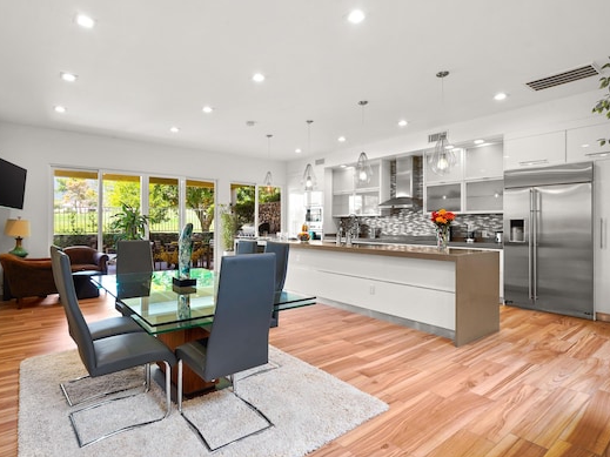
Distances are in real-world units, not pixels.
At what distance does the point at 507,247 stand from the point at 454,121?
2081 mm

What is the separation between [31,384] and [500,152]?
20.8 feet

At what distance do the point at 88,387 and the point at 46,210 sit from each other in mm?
4766

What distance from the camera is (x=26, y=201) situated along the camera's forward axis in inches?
229

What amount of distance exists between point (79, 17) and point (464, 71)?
12.1 feet

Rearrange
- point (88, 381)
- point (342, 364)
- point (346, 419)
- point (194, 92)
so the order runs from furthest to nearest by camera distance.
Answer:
1. point (194, 92)
2. point (342, 364)
3. point (88, 381)
4. point (346, 419)

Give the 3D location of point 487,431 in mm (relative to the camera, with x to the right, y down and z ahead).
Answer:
(1034, 1160, 2137)

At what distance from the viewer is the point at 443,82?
4291mm

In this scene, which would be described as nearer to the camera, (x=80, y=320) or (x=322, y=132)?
(x=80, y=320)

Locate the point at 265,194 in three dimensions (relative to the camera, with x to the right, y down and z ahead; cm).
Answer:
(-101, -85, 904)

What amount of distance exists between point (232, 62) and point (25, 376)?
330 centimetres

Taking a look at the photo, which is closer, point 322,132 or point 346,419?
point 346,419

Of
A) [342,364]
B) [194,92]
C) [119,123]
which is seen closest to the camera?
[342,364]

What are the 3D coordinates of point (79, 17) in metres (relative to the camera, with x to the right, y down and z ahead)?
(-1.80, -1.69, 2.82)

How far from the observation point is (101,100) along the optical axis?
468cm

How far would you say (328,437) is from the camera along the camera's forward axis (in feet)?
6.54

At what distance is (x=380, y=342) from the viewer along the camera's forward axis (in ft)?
11.9

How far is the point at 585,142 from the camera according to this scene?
186 inches

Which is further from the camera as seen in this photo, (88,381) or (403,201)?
(403,201)

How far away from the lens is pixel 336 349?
3398 mm

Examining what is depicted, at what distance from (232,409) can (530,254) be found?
458 cm

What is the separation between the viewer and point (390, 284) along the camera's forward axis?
4250mm

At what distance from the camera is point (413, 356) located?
3268 mm
